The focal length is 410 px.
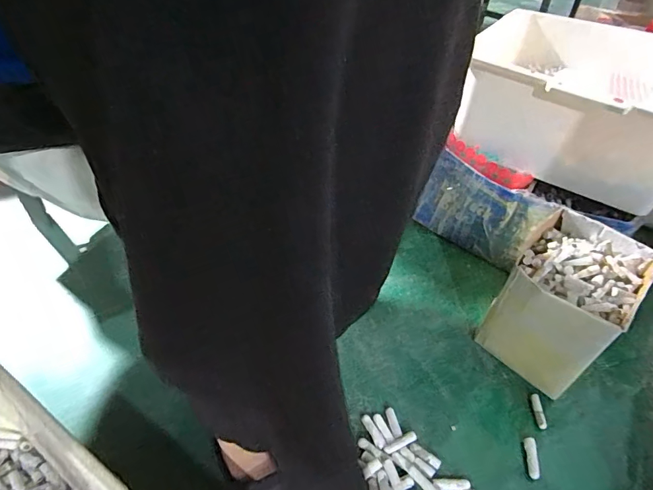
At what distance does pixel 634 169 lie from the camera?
0.425 metres

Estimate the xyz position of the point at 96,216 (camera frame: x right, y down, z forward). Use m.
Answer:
(-0.262, -0.032, 0.475)

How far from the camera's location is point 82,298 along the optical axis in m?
0.490

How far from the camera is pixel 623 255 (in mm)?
413

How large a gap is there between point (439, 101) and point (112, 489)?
0.271 metres

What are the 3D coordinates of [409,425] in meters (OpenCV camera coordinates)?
(0.081, 0.175, 0.395)

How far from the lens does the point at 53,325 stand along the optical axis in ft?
2.057

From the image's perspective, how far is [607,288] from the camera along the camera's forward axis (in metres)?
0.379

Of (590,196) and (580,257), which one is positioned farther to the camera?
(590,196)

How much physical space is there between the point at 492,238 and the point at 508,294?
0.499ft

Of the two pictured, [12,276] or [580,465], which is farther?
[12,276]

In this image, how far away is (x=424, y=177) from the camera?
13.5cm

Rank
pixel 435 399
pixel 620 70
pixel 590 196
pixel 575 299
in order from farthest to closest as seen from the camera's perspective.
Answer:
pixel 620 70 > pixel 590 196 > pixel 435 399 > pixel 575 299

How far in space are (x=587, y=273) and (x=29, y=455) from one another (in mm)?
504

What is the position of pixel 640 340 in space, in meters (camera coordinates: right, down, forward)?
(0.378, 0.115, 0.482)

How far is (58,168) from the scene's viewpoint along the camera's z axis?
428 mm

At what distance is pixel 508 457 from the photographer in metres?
0.382

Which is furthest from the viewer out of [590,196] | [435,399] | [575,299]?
[590,196]

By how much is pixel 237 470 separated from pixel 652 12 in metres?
1.778

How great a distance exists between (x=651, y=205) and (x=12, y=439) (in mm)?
643

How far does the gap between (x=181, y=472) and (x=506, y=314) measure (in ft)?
1.112

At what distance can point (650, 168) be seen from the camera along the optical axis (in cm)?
41.4
